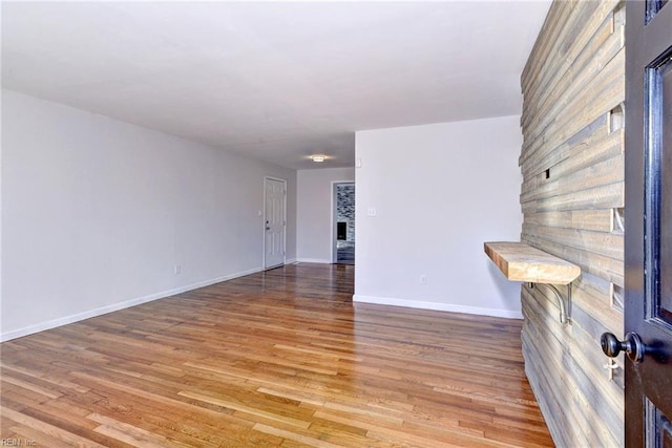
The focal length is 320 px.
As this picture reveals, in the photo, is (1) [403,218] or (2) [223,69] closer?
(2) [223,69]

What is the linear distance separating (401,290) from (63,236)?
153 inches

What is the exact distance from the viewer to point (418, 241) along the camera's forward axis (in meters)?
4.07

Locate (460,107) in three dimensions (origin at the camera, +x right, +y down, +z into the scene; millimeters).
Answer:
(1306, -1223, 3354)

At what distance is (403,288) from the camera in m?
4.15

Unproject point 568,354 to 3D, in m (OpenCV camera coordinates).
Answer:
(1.04, 0.58, 1.43)

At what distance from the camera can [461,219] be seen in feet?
12.7

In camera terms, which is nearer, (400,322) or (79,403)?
(79,403)

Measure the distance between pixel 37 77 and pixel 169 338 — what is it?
2.52 meters

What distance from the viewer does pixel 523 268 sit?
4.31ft

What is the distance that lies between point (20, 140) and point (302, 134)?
2949 millimetres

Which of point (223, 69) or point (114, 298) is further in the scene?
point (114, 298)

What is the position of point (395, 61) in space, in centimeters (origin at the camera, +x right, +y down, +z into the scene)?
(44, -120, 236)

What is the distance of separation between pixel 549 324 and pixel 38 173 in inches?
176

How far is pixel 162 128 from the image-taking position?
167 inches

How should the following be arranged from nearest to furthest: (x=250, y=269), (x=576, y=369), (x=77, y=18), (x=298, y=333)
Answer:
1. (x=576, y=369)
2. (x=77, y=18)
3. (x=298, y=333)
4. (x=250, y=269)

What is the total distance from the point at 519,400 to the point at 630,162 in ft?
6.12

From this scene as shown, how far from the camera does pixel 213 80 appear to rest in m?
2.69

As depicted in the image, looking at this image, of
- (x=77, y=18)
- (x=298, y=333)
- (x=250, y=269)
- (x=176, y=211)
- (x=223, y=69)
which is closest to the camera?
(x=77, y=18)

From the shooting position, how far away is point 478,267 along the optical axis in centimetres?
381

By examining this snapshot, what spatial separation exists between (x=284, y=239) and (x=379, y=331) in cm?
460

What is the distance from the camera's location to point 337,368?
2.45 meters

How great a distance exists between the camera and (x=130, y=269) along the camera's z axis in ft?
13.4
